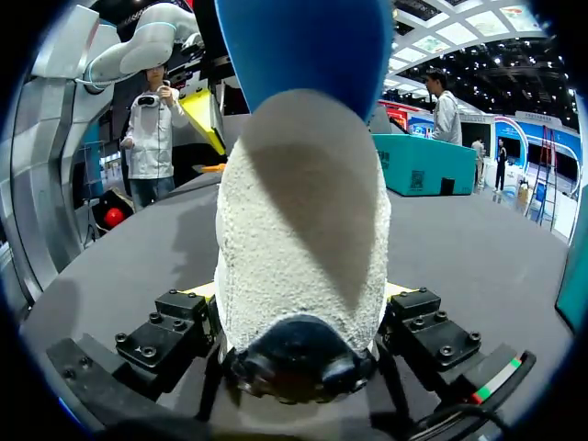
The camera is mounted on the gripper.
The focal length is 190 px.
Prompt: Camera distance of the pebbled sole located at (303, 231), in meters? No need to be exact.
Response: 0.05 meters.

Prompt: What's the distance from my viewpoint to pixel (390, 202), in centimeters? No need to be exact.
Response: 36 centimeters.

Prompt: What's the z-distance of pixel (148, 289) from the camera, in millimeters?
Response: 134 millimeters.

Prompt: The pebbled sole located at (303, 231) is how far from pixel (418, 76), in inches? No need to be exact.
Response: 307 inches.

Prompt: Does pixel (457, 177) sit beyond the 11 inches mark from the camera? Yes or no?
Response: Yes.

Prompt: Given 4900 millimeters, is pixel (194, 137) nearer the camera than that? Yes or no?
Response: Yes.

